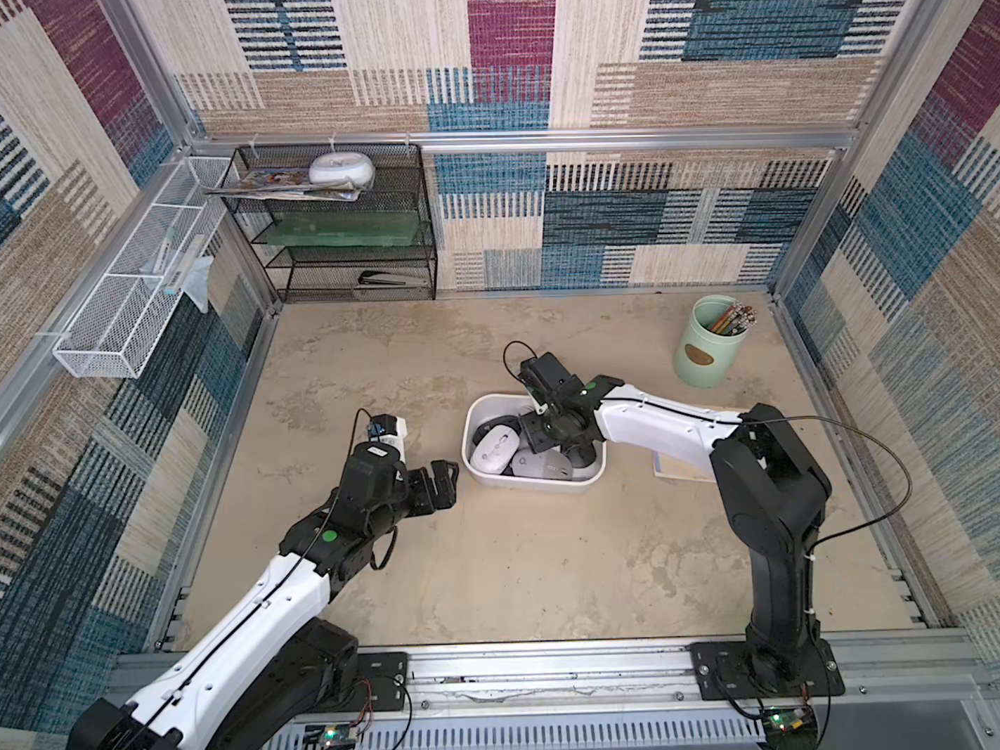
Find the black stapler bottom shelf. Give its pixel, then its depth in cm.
(386, 278), 110.5 cm
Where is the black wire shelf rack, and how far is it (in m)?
(310, 257), 1.171 m
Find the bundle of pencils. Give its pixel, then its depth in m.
(737, 318), 0.939 m
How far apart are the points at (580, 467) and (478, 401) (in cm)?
21.6
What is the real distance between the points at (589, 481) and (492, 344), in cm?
38.7
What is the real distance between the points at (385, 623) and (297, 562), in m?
0.330
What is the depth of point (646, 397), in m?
0.640
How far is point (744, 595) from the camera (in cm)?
82.2
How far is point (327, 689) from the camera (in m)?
0.642
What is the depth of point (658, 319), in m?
1.191
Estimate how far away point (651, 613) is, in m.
0.812
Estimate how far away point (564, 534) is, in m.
0.882
